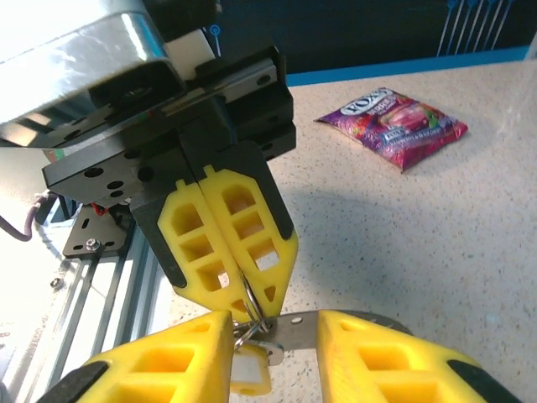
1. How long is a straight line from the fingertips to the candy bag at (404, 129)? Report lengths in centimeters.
39.6 cm
